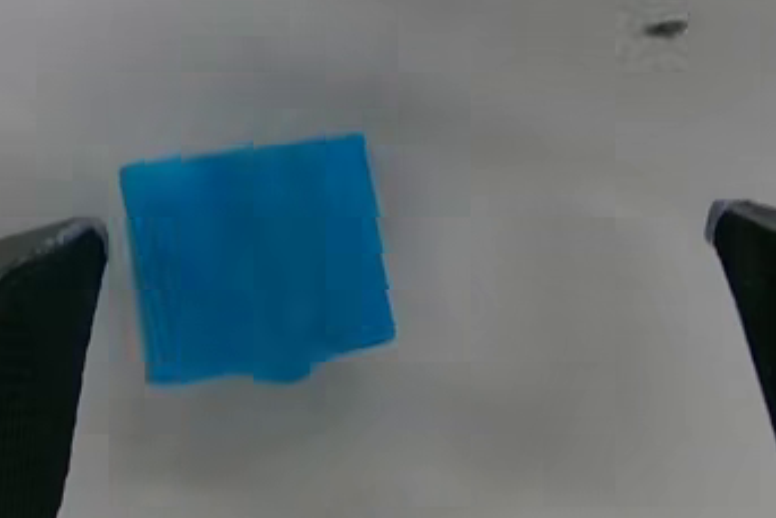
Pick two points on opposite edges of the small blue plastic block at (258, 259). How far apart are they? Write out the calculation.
Actual span ~ 2.9 cm
Edges: (243, 150), (275, 381)
Apparent span = sqrt((275 - 243)**2 + (381 - 150)**2) = 233 px
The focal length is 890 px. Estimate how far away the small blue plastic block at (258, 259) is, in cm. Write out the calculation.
Distance from the camera = focal length * actual span / apparent span = 890 * 2.9 / 233 = 11.1 cm
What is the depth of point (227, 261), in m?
0.111
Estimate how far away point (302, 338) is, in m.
0.110
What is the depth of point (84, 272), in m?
0.097
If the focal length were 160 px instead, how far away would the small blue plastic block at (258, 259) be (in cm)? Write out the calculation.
Distance from the camera = focal length * actual span / apparent span = 160 * 2.9 / 233 = 2.0 cm
